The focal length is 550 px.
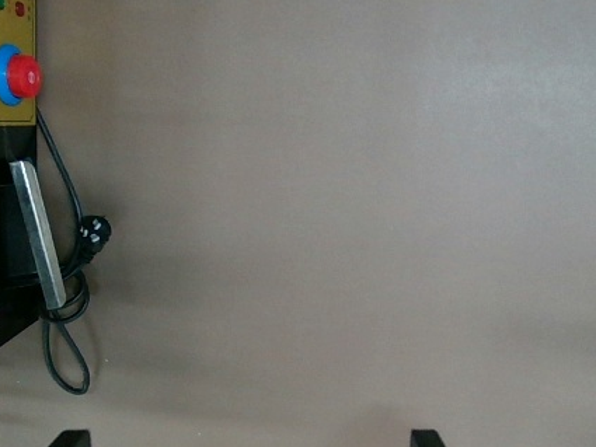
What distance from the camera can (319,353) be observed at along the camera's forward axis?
2.112ft

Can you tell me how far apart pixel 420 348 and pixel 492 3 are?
0.387 m

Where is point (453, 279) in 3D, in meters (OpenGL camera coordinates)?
(0.179, -0.065, -0.618)

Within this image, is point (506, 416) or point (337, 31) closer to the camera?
point (337, 31)

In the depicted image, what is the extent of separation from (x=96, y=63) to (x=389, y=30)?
31.7 cm

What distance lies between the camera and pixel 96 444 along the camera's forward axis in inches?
26.77

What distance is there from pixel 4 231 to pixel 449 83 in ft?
1.563

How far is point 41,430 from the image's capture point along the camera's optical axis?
2.234 ft

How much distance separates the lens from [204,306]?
640 millimetres

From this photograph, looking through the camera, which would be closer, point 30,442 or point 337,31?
point 337,31

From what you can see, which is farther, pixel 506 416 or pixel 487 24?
pixel 506 416

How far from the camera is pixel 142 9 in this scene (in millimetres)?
587

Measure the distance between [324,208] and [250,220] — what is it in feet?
0.280

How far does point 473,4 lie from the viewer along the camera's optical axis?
567 mm

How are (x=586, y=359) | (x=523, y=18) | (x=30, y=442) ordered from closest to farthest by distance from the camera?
1. (x=523, y=18)
2. (x=586, y=359)
3. (x=30, y=442)

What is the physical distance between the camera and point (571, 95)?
57.7cm

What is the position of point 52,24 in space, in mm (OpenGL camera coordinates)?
(-263, 213, -593)

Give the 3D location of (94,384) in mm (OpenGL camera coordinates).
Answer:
(-250, -199, -666)

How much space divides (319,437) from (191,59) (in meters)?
0.469

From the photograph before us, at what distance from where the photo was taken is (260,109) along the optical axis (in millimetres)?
597

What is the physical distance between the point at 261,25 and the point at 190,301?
1.048 feet

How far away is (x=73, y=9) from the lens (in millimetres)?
590

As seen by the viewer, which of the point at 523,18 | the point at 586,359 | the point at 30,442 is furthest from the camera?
the point at 30,442
